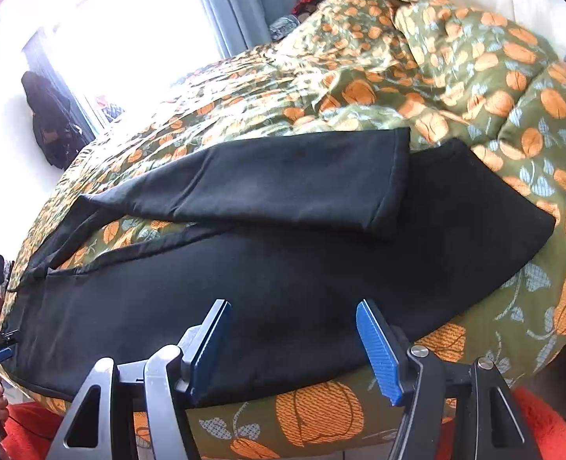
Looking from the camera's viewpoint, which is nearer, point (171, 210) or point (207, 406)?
point (207, 406)

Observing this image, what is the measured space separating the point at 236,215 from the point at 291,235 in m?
0.052

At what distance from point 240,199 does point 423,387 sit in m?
0.190

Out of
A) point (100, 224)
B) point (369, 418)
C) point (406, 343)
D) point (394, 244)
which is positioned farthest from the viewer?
point (100, 224)

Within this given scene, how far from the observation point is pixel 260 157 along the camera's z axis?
235 millimetres

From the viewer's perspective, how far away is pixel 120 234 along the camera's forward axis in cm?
26.9

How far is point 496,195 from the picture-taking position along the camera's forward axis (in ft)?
0.424

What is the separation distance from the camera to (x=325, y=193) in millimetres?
177

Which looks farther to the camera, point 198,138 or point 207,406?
point 198,138

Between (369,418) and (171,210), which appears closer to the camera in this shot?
(369,418)

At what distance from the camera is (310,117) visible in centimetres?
35.2

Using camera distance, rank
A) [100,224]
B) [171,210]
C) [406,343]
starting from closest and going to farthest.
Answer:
[406,343], [171,210], [100,224]

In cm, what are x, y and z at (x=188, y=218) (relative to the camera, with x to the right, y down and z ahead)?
(-9.2, -1.2, 21.9)

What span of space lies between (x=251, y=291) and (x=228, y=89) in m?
0.681

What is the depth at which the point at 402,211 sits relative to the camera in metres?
0.156

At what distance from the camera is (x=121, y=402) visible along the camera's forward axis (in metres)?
0.048

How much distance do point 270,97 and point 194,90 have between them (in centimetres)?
54.4

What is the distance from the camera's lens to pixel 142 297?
165 millimetres

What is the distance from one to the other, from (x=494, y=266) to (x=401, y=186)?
8.7 cm

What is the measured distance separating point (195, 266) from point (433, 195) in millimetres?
192

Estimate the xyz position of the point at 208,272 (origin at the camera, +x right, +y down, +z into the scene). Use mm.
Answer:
(-55, 31, 169)

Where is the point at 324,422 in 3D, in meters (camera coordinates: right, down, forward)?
(0.022, 0.105, 0.098)

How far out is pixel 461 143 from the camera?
17.0 centimetres
